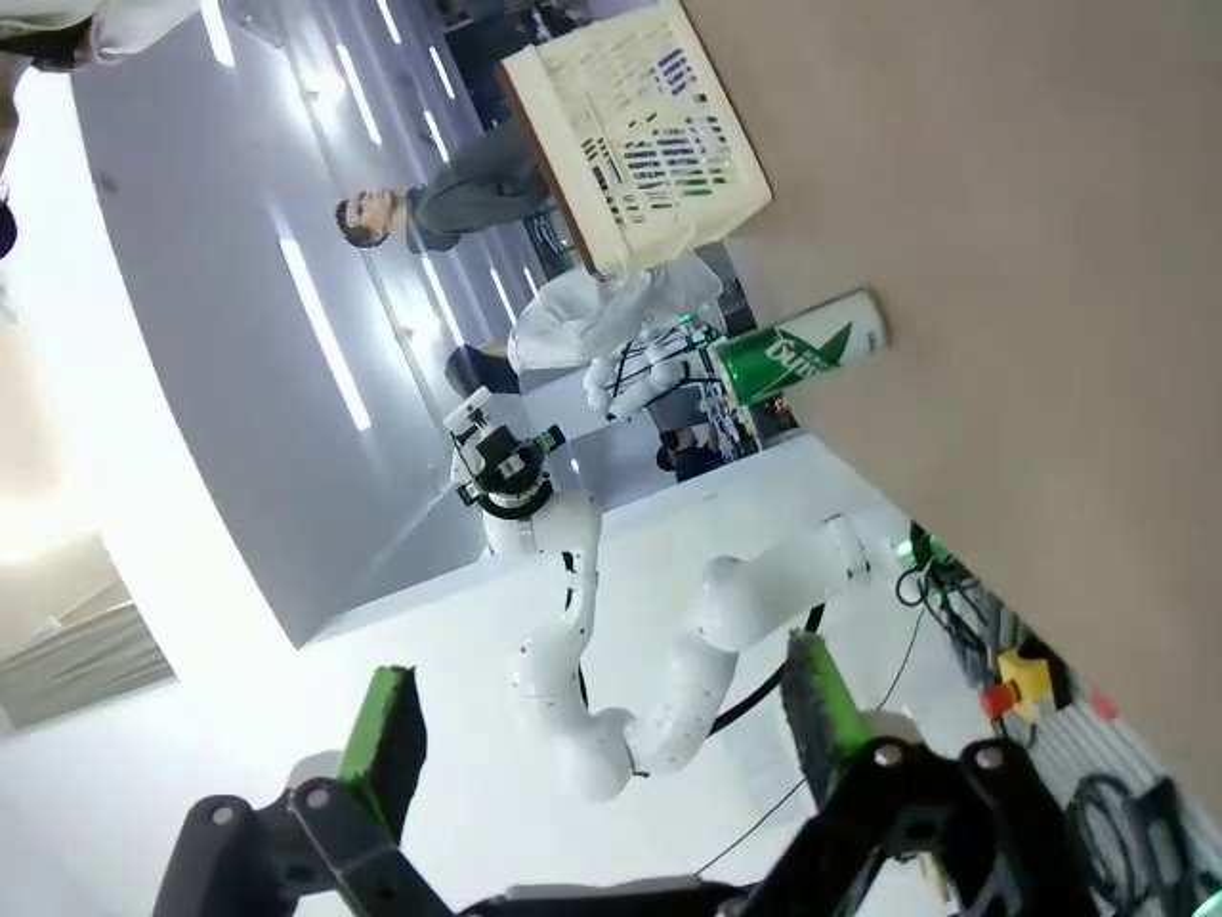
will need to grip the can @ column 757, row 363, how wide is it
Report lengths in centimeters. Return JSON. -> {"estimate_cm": 4.7}
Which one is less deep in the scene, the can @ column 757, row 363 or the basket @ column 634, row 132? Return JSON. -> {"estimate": "can"}
